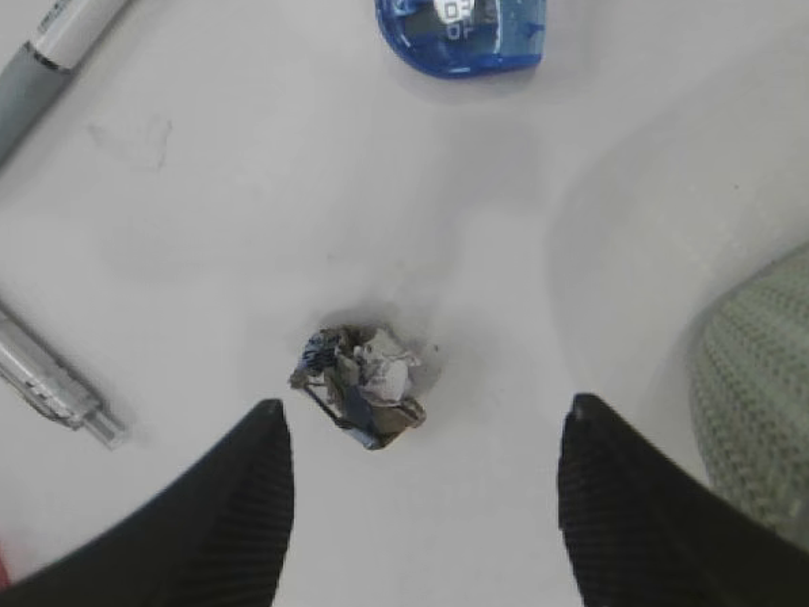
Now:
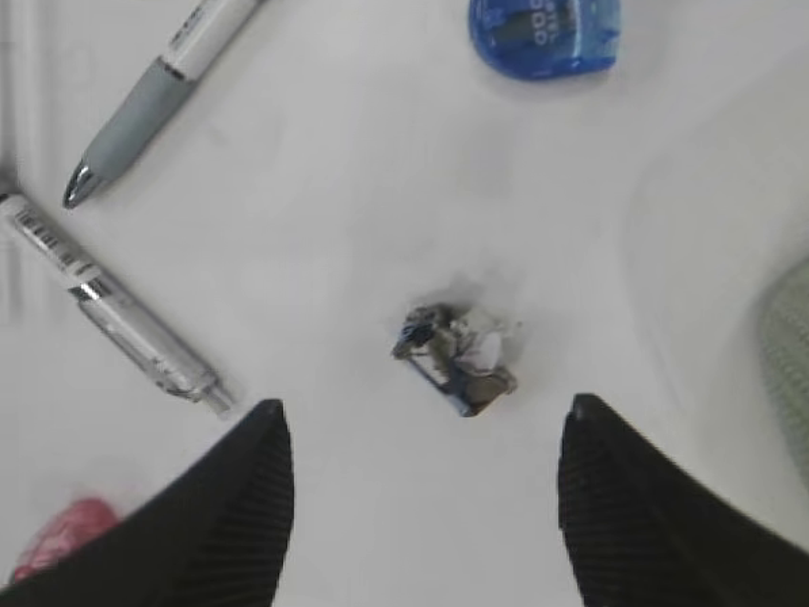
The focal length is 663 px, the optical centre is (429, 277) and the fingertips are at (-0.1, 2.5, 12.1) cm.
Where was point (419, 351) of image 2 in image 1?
[316, 381]
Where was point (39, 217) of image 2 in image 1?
out of view
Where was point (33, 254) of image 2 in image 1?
out of view
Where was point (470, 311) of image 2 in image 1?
[375, 336]
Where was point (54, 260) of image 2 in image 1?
out of view
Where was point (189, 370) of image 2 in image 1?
[68, 395]
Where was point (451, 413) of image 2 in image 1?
[357, 446]
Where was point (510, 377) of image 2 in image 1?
[418, 408]
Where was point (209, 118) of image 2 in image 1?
[89, 112]
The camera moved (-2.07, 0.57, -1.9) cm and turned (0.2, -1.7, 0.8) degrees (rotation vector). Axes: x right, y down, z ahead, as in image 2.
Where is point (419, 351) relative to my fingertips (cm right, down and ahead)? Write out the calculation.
In image 1: (316, 381)
Lens distortion: small
Corrected for the turn = (316, 381) rotated by (-0.2, 1.7, -0.8) degrees = (338, 384)
Shift in x = 338 - 419 = -81 px
Pixels from centre = 338 - 429 = -91 px
Depth = (focal length * move right - pixels from centre * move ahead) / shift = (663 * (-2.07) - (-91) * (-1.9)) / (-81) = (-1372.41 - 172.9) / (-81) = -1545.31 / (-81) = 19.1 cm
Right of the camera = (x - centre x) * depth / focal length = (419 - 429) * 19.1 / 663 = -0.3 cm
Down from the camera = (y - centre y) * depth / focal length = (351 - 277) * 19.1 / 663 = 2.1 cm
Offset = (right, down, depth) - fingertips = (-0.3, 2.1, 19.1) - (-0.1, 2.5, 12.1) = (-0.2, -0.4, 7.0) cm
Would closing now pinch that exact spot? no
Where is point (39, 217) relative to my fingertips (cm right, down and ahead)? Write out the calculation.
In image 1: out of view, so can't triangulate
Depth by eye ~ 20.9 cm
Right of the camera ~ -12.1 cm
Down from the camera ~ -1.9 cm
Offset = (right, down, depth) - fingertips = (-12.1, -1.9, 20.9) - (-0.1, 2.5, 12.1) = (-12.0, -4.4, 8.8) cm
Would closing now pinch that exact spot? no
